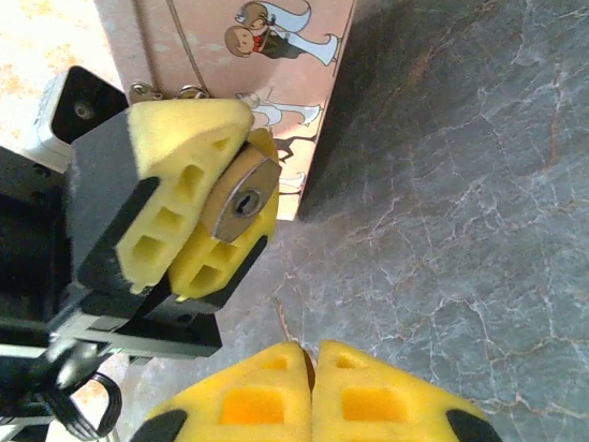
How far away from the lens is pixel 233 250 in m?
0.151

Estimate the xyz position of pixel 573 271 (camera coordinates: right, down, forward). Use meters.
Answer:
(0.085, 0.016, 0.123)

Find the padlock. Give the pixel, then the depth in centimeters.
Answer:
[244, 202], 12.9 centimeters

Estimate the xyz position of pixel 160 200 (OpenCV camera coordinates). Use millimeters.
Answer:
(-39, -6, 124)

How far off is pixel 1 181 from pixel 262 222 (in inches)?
3.44

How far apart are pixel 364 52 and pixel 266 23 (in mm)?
156

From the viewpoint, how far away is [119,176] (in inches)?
4.90

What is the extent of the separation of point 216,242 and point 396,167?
110 millimetres

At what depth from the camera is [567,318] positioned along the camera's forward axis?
0.400ft

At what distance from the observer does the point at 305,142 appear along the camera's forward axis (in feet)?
0.654

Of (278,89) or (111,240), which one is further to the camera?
(278,89)

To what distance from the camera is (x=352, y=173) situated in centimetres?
24.5

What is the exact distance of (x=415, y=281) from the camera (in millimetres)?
180

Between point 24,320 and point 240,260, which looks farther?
point 240,260

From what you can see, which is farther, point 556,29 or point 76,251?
point 556,29

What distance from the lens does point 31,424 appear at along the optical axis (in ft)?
0.590

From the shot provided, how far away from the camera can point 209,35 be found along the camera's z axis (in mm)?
137

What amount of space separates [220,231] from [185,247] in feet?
0.066
